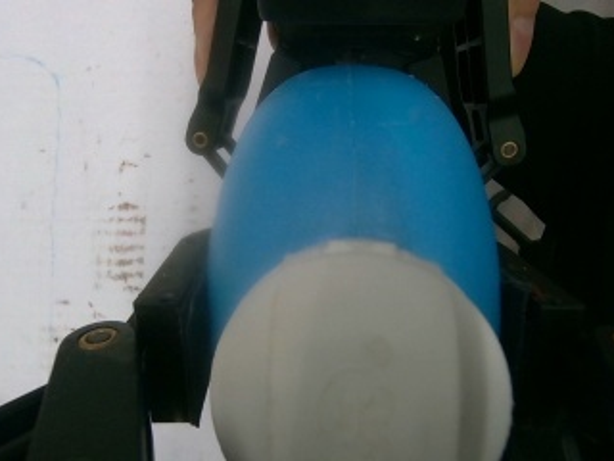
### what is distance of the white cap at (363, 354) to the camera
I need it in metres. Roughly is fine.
Roughly 0.05 metres from the viewpoint.

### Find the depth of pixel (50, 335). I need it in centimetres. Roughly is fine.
Roughly 33 centimetres.

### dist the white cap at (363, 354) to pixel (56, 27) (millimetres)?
~392 millimetres

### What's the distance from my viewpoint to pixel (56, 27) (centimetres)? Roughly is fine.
It's about 33 centimetres away.

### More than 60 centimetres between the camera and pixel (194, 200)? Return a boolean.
false

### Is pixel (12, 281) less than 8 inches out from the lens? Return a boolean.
false

